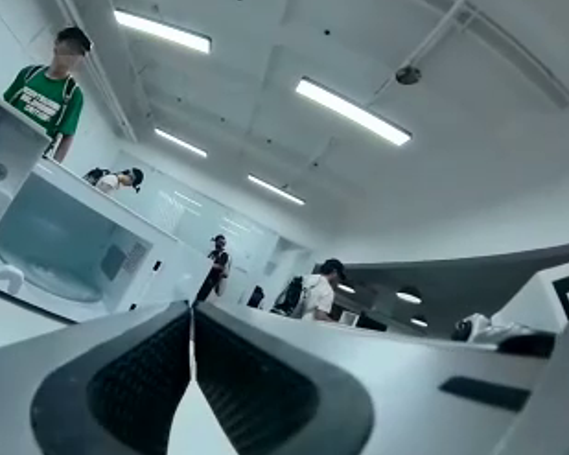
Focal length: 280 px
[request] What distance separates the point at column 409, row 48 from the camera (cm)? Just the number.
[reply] 248.1
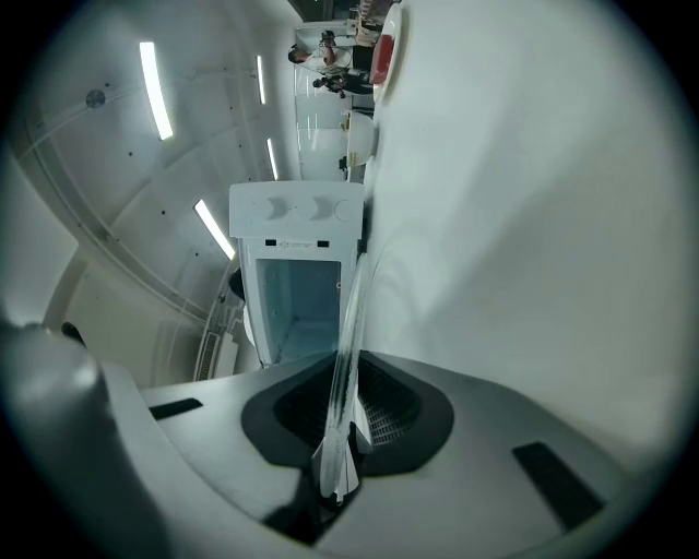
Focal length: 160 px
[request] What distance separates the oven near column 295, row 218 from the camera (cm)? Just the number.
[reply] 25.8
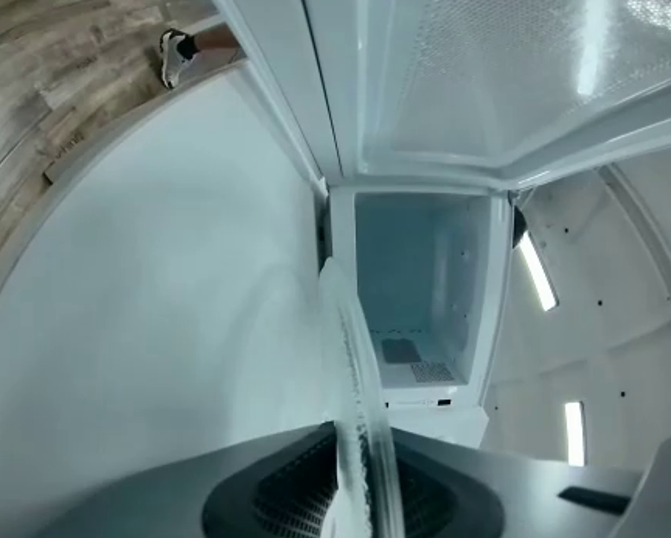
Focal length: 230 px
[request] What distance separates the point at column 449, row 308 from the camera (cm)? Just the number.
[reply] 44.9
